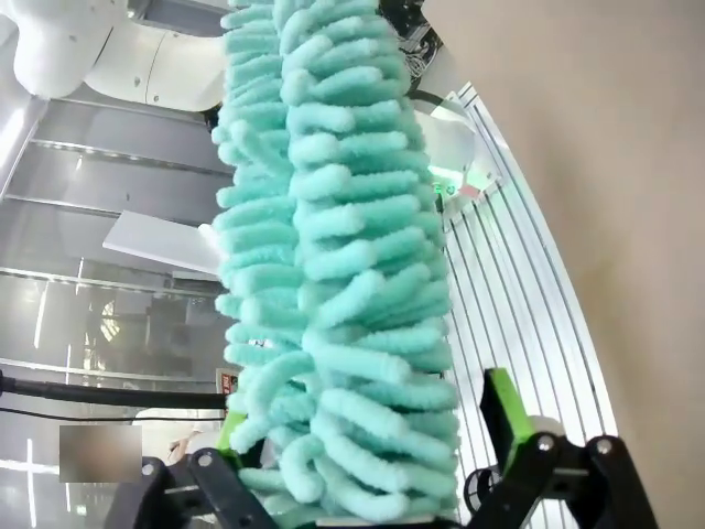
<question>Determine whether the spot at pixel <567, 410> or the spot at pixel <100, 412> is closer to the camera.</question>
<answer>spot at pixel <567, 410></answer>
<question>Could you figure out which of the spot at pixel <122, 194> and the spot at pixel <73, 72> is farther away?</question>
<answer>spot at pixel <122, 194></answer>
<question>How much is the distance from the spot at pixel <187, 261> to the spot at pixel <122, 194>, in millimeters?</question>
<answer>2781</answer>
